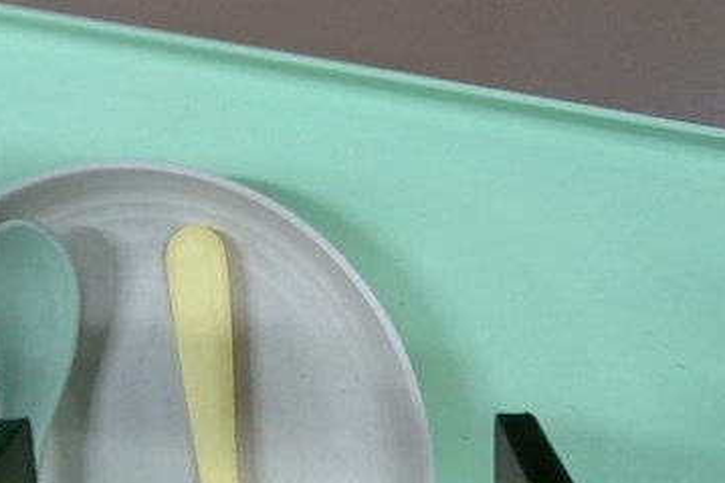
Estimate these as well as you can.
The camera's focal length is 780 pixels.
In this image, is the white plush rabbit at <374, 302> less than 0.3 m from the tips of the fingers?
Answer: I can't spot any white plush rabbit.
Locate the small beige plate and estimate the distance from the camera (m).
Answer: <344, 457>, 0.26 m
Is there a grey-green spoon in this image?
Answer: yes
